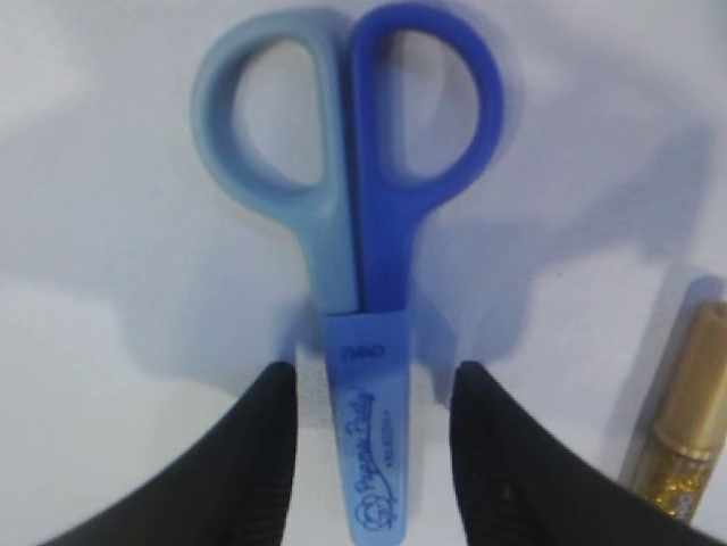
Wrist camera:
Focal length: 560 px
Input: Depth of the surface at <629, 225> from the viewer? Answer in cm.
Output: About 11.2 cm.
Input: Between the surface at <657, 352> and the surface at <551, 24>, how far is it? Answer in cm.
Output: About 7.5 cm.
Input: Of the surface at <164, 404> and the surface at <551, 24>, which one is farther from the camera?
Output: The surface at <164, 404>.
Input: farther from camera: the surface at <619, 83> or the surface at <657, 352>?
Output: The surface at <657, 352>.
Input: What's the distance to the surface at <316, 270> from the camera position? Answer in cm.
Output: About 10.6 cm.
